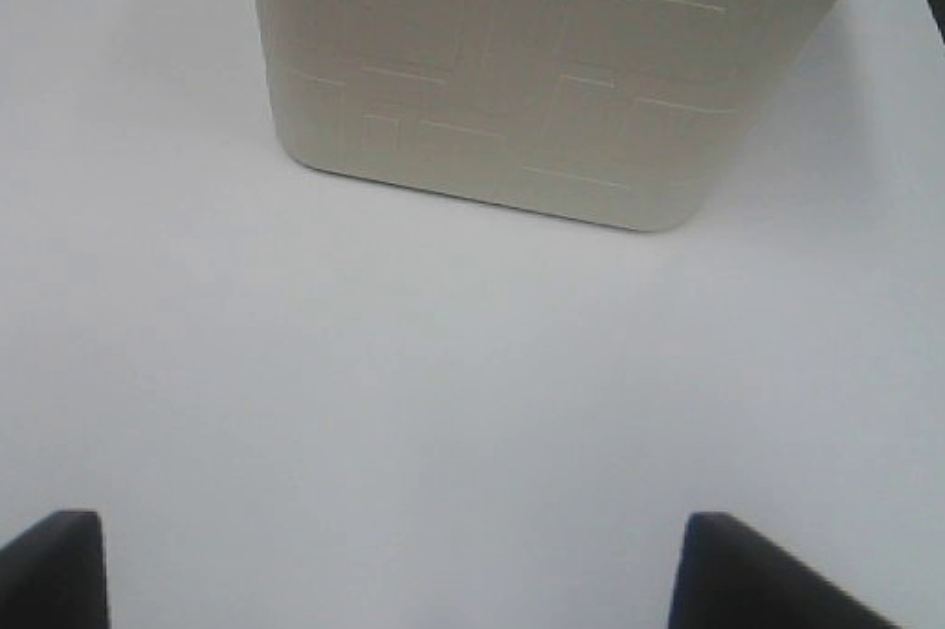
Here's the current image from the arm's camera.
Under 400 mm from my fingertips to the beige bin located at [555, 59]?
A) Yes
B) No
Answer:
A
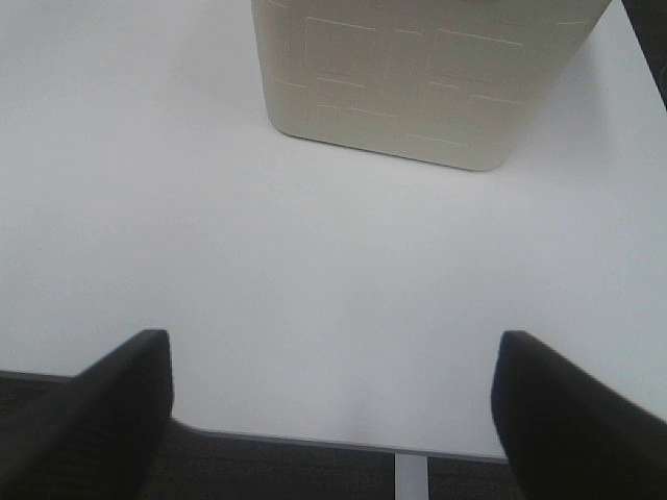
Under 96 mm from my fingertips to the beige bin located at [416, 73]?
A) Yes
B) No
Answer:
B
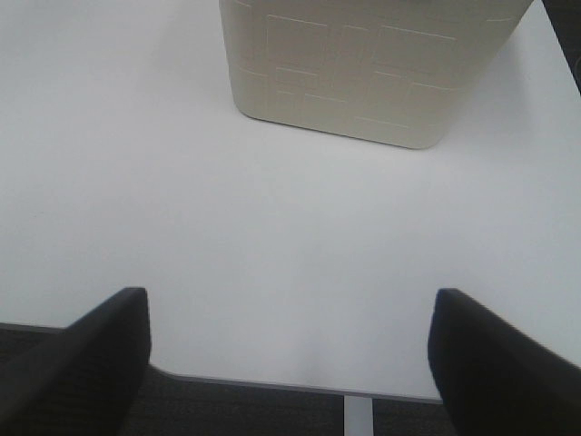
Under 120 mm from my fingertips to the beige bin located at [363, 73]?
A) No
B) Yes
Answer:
A
